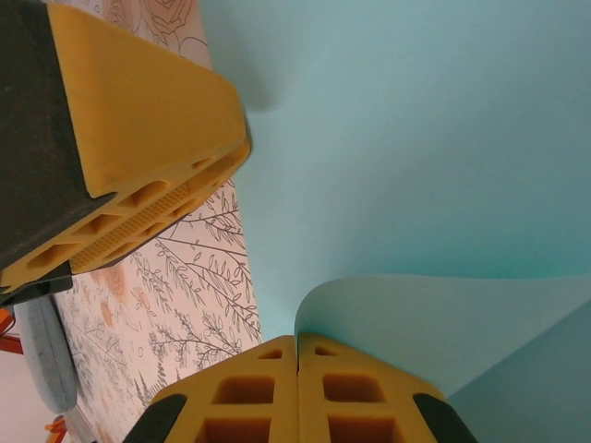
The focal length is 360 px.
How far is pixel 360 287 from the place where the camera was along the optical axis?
0.086 m

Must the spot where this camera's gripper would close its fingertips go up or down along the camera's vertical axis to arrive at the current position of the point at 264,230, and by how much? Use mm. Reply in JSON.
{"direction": "up", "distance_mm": 31}

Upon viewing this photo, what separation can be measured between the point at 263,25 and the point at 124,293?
0.618ft

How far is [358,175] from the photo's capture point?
0.082m

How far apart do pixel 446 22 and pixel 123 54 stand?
2.30 inches

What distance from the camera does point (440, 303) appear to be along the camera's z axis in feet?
0.239

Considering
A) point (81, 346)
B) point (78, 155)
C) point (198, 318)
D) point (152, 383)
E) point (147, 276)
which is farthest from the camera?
point (81, 346)

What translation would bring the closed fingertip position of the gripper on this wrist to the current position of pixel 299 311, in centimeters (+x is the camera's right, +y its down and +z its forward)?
(0.0, -0.9, 0.8)

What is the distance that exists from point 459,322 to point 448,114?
1.56 inches

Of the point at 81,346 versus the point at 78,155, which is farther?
the point at 81,346

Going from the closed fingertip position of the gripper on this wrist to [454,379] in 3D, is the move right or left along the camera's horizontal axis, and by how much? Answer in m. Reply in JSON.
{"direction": "right", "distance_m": 0.032}

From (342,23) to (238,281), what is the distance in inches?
3.38

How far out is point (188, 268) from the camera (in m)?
0.151

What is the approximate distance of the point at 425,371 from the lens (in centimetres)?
7.7

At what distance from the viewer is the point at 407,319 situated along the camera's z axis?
0.256 ft

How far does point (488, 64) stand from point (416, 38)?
14mm

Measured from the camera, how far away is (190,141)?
0.251ft

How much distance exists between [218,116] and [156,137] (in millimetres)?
18

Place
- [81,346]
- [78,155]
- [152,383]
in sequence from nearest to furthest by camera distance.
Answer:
[78,155]
[152,383]
[81,346]

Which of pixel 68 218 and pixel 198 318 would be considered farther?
pixel 198 318

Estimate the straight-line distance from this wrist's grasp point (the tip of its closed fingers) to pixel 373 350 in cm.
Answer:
2.0

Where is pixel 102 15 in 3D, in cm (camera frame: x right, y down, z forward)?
(-8.2, -8.7, 15.2)

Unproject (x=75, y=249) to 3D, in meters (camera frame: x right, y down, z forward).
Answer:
(-0.050, 0.007, 0.082)

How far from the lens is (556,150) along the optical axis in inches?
2.16

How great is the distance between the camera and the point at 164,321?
18.4 cm

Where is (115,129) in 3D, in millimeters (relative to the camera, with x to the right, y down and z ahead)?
(-32, -16, 65)

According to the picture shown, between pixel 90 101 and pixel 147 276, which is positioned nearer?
pixel 90 101
